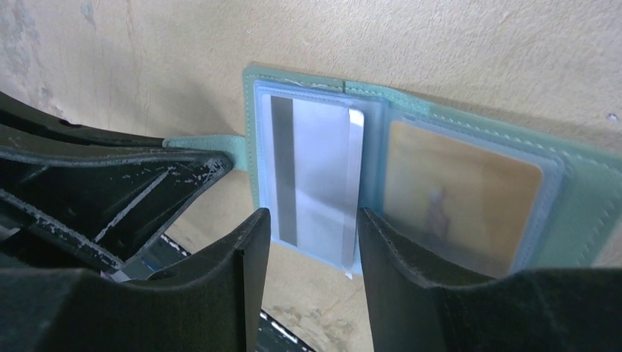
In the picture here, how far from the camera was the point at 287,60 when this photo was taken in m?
0.150

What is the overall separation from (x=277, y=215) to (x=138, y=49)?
144 millimetres

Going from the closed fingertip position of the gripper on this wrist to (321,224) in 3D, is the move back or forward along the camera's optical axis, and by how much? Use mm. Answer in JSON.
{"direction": "forward", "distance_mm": 24}

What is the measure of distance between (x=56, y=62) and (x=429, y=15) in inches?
12.83

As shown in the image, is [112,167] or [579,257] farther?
[112,167]

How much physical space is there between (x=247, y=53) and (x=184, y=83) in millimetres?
60

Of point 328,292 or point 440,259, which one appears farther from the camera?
point 328,292

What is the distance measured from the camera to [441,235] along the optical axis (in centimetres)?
14.4

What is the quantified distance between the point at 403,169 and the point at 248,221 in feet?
0.230

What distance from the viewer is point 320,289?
0.209 meters

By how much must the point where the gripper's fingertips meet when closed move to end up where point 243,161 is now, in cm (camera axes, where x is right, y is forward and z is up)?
(-4.4, 4.5, 2.7)

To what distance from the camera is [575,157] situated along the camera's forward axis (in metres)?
0.105

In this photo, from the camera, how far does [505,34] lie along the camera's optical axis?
3.98 inches

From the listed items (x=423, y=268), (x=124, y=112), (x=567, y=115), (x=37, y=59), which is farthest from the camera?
(x=37, y=59)

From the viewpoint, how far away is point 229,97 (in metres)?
0.181

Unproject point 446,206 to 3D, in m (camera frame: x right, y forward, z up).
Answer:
(0.056, 0.137, -0.011)

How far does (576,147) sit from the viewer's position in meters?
0.103

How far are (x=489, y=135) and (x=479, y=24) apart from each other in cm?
3.8

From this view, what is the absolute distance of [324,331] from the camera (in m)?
0.227

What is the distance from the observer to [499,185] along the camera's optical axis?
0.398 feet

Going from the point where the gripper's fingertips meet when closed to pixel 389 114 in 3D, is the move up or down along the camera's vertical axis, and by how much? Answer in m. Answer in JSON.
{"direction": "up", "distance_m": 0.043}

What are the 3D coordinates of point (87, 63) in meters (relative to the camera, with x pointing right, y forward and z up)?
(-0.184, 0.252, 0.095)

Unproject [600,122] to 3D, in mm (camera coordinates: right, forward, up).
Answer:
(88, 97, 18)

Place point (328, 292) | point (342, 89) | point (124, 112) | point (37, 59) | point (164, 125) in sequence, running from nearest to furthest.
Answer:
point (342, 89)
point (328, 292)
point (164, 125)
point (124, 112)
point (37, 59)

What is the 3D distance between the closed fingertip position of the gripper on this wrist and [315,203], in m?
0.021

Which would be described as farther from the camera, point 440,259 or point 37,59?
point 37,59

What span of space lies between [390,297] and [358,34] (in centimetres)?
9.9
